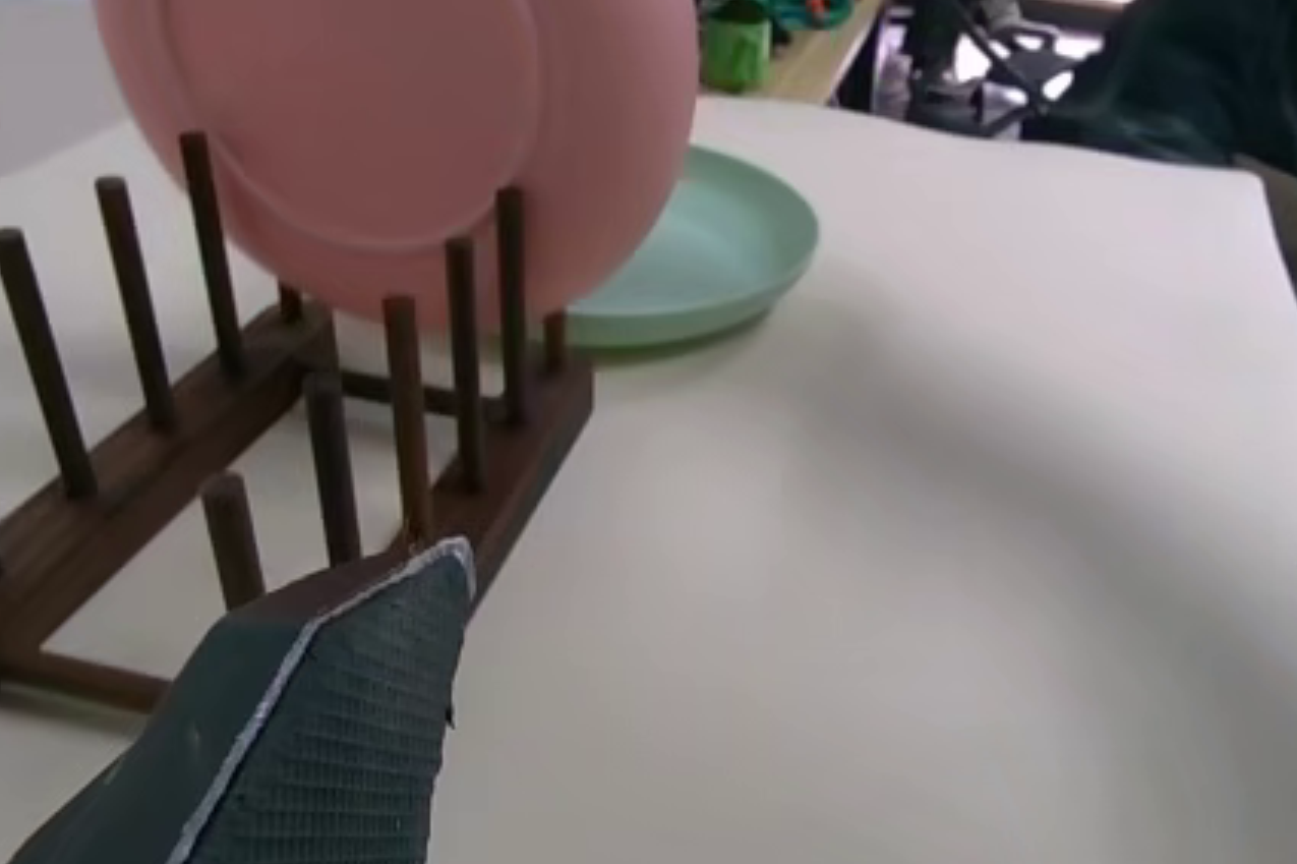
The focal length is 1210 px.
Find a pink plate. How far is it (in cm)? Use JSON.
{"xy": [410, 4], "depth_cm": 31.9}
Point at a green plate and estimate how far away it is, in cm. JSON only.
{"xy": [730, 242], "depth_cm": 54.8}
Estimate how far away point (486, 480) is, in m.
0.35
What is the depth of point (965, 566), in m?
0.36
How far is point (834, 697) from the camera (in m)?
0.31
